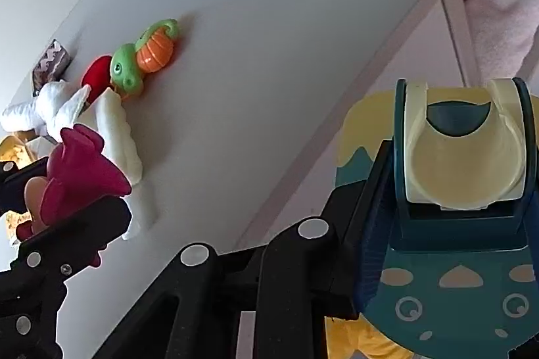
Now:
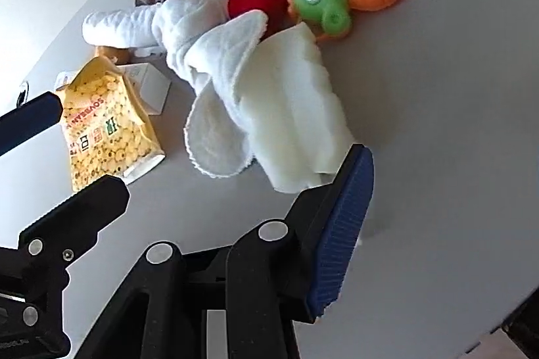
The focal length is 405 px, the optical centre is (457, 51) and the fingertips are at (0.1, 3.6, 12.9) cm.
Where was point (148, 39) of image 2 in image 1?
[39, 120]
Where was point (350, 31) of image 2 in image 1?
[143, 89]
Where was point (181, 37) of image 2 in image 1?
[51, 113]
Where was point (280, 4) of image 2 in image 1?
[106, 79]
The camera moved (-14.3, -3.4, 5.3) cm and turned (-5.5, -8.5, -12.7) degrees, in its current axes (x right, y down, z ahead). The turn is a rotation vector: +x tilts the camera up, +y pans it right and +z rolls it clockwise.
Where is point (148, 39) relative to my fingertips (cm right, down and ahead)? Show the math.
Same point in image 1: (39, 120)
Lens distortion: too large to triangulate
Depth: about 21.7 cm
Right of the camera: about -21.2 cm
Down from the camera: about -0.8 cm
Offset = (right, down, depth) - fingertips = (-21.2, -0.8, 21.7) - (0.1, 3.6, 12.9) = (-21.3, -4.4, 8.8) cm
Would the fingertips close on that exact spot? no
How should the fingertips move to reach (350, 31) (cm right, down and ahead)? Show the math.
Same point in image 1: (143, 89)
Lens distortion: too large to triangulate
Depth: about 22.9 cm
Right of the camera: about -6.2 cm
Down from the camera: about -1.2 cm
Offset = (right, down, depth) - fingertips = (-6.2, -1.2, 22.9) - (0.1, 3.6, 12.9) = (-6.3, -4.8, 10.0) cm
Would the fingertips close on that exact spot? no
